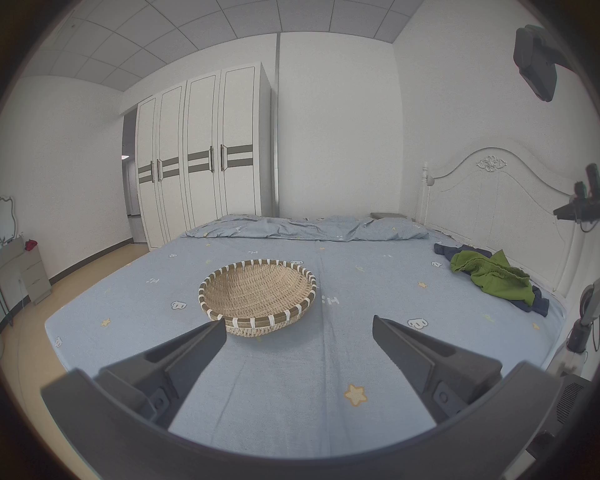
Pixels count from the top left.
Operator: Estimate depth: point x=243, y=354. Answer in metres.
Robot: ~0.253 m
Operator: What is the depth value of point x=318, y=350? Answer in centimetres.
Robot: ~26.8 cm
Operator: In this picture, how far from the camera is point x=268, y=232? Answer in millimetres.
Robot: ~930 mm
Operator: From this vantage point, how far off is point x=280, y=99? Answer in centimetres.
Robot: ~150.1 cm
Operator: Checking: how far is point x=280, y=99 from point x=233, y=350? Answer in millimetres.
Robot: ~2215 mm
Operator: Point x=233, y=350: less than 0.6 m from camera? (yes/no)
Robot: yes
